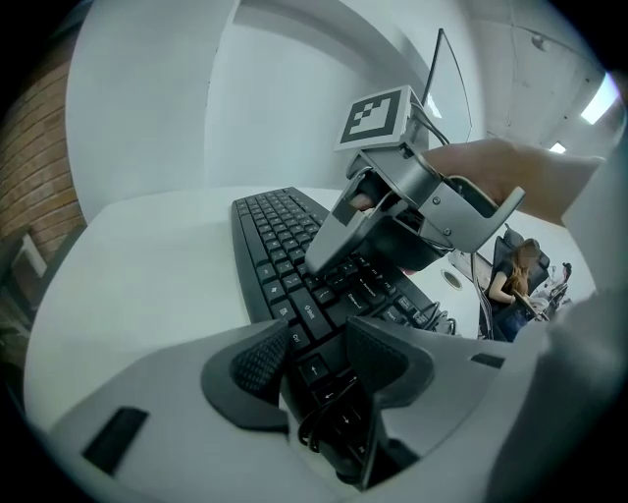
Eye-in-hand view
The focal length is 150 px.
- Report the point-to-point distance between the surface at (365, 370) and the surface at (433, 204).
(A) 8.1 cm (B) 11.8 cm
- B
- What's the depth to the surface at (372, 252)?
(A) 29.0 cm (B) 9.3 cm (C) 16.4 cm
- C
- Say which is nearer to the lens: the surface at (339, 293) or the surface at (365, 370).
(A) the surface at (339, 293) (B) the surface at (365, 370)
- B
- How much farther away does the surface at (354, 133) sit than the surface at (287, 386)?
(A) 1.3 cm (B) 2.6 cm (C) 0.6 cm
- B
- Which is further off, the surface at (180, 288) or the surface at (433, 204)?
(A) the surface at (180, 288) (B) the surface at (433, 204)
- A
